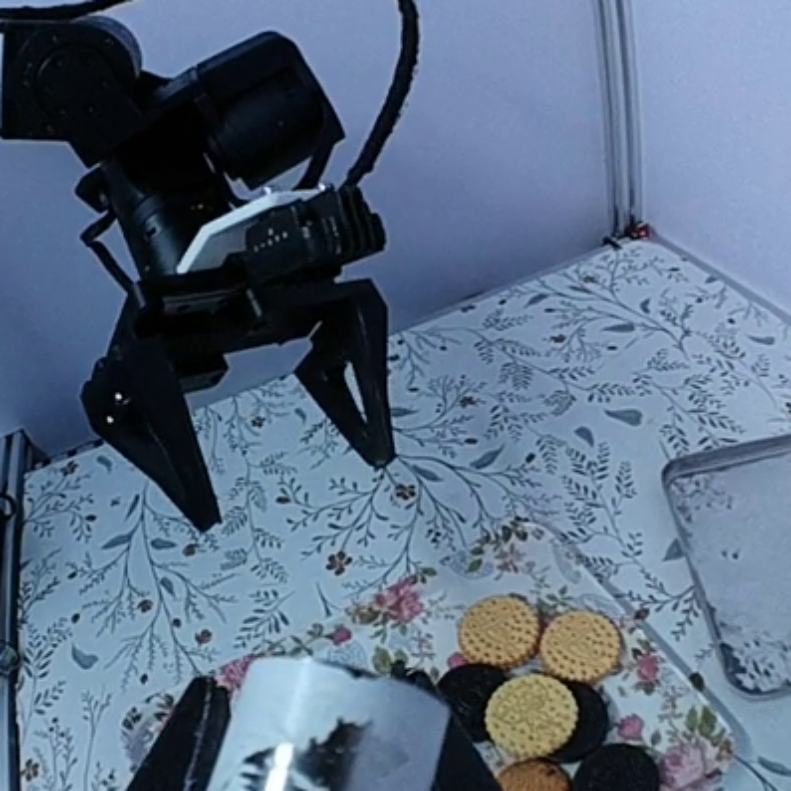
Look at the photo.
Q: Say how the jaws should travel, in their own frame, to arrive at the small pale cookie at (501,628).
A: 4.5 in to the right, then 8.2 in down, then 7.7 in forward
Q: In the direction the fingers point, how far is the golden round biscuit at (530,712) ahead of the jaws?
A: 5.3 in
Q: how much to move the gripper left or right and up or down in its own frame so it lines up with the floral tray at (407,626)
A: 2.6 in to the right, then 9.0 in down
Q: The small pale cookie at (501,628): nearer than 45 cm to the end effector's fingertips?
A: yep
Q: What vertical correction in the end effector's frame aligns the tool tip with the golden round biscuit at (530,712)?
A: 8.2 in down
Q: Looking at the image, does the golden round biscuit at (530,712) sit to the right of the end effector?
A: yep
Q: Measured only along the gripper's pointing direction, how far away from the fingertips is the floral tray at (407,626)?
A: 8.7 in
